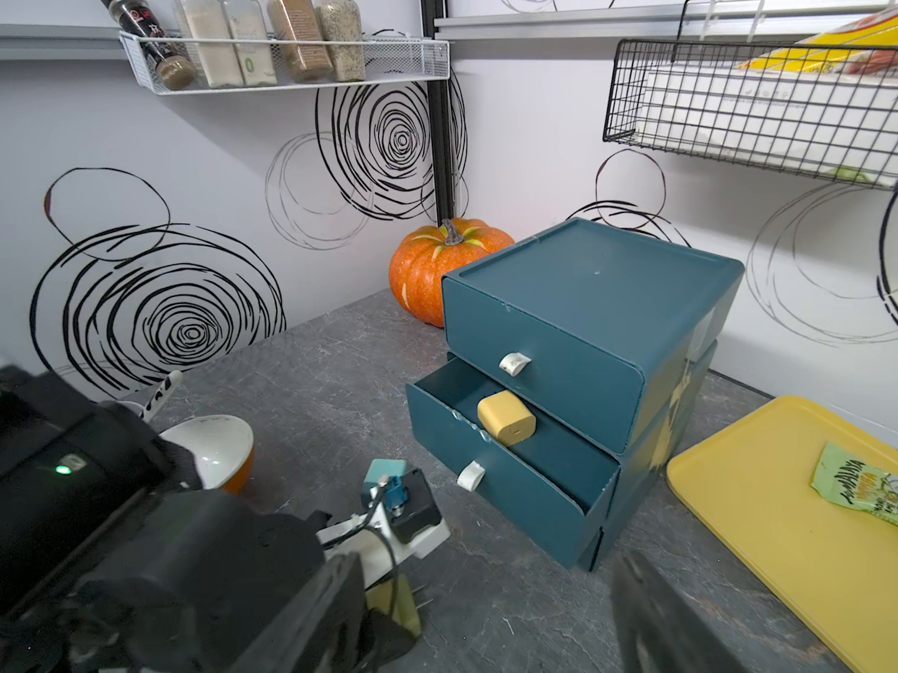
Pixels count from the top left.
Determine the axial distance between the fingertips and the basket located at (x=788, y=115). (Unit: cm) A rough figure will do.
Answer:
31
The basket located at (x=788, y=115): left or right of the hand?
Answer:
right
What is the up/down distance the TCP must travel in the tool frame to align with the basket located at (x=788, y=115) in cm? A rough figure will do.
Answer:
up: 10
